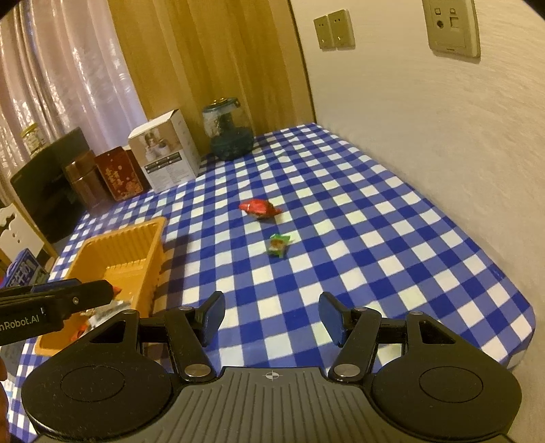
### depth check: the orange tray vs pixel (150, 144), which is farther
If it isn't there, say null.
pixel (150, 144)

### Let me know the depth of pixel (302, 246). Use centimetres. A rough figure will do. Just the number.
37

